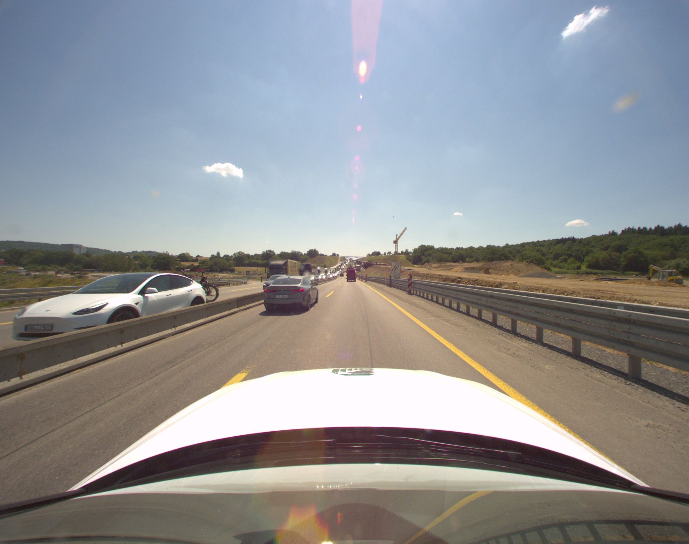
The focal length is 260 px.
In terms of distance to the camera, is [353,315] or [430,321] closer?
[430,321]

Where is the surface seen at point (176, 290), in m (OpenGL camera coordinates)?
(-5.34, -0.62, -7.98)

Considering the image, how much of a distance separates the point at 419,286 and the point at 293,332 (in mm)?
12343

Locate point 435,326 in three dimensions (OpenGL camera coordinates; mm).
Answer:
(2436, -1567, -7315)

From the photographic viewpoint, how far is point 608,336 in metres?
4.17

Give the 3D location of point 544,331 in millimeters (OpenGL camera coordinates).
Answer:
(5262, -1631, -6953)

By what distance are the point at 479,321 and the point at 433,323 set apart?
173cm

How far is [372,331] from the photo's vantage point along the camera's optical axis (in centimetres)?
657

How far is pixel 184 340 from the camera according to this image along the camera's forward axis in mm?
5876

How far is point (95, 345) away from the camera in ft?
14.7

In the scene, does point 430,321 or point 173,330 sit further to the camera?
point 430,321

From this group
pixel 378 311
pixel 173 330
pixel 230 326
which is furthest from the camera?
pixel 378 311

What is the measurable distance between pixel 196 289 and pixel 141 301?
2465 mm

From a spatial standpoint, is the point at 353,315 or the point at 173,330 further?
the point at 353,315

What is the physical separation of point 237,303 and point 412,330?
23.0 feet

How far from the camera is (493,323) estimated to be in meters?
7.90

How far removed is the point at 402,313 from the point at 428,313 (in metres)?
1.04

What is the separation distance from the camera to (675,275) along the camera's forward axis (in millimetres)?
35446

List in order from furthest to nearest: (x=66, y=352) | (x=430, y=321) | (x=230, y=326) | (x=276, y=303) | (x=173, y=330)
(x=276, y=303), (x=430, y=321), (x=230, y=326), (x=173, y=330), (x=66, y=352)

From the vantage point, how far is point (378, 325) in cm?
740

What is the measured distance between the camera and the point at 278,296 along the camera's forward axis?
9.05 m

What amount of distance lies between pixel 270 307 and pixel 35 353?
18.3ft

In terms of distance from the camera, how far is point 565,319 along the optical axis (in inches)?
196
